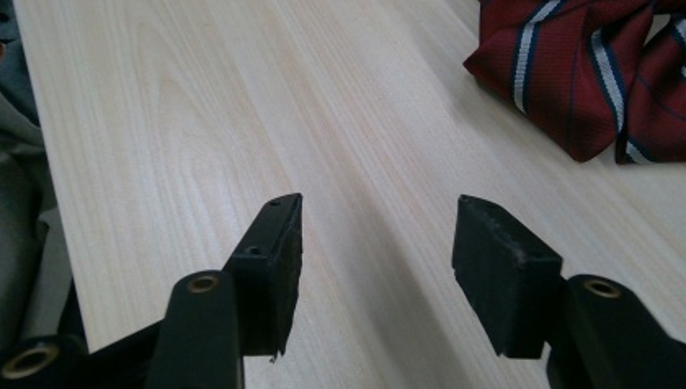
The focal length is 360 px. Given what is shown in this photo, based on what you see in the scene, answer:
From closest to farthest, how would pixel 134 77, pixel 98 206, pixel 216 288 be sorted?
pixel 216 288 → pixel 98 206 → pixel 134 77

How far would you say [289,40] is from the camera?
0.183 meters

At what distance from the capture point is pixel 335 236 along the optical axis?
0.493ft

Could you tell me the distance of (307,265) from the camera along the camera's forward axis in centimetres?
14.8

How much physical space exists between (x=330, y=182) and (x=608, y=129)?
11.1 centimetres

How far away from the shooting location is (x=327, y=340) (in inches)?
5.45

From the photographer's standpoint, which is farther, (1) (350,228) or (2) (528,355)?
(1) (350,228)

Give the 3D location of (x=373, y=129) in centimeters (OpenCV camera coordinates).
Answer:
(1.4, -2.9, 16.3)

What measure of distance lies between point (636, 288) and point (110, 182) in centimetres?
22.9

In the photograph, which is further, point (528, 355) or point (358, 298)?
point (358, 298)

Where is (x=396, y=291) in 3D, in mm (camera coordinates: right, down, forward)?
(21, 39, 141)

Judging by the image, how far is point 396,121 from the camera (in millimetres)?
163

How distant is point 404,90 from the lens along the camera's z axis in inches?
6.57

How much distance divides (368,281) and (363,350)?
26 mm

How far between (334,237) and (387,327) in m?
0.042

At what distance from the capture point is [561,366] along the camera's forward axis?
6.6cm

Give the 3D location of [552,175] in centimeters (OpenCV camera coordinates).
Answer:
(8.8, -0.8, 14.7)

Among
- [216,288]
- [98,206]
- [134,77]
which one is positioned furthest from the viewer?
[134,77]

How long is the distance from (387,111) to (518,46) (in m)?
0.058

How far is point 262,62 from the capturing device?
0.181 m

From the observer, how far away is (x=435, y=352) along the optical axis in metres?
0.133

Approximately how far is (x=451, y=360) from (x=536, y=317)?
0.071 m

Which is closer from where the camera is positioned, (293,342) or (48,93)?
(293,342)
